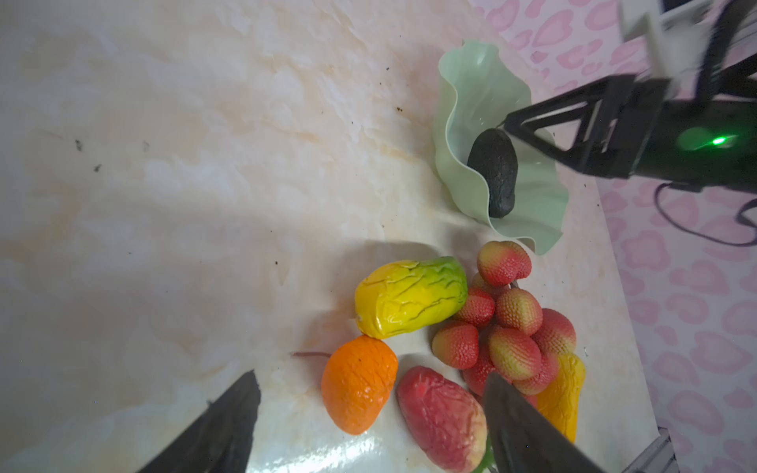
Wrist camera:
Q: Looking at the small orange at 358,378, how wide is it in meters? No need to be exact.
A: 0.04 m
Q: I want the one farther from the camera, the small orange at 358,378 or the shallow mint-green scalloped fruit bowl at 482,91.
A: The shallow mint-green scalloped fruit bowl
